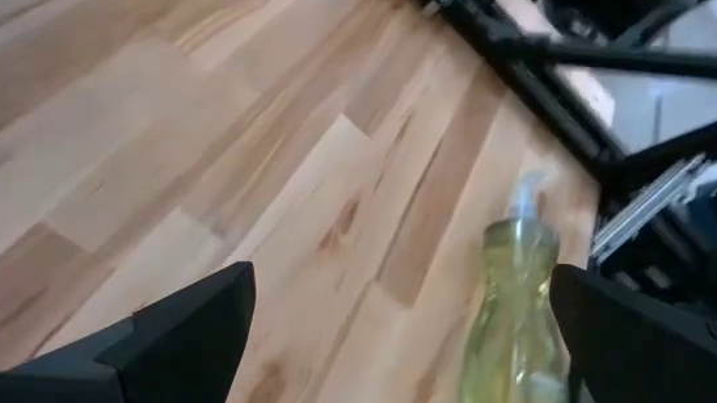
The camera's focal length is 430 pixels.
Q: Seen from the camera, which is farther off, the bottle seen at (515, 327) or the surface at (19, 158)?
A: the bottle seen at (515, 327)
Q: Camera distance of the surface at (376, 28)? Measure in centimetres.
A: around 40.4 cm
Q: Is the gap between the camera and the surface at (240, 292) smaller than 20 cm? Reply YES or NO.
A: YES
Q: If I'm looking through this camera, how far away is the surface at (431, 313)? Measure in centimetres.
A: around 33.0 cm
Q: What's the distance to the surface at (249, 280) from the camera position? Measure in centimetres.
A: around 10.3 cm
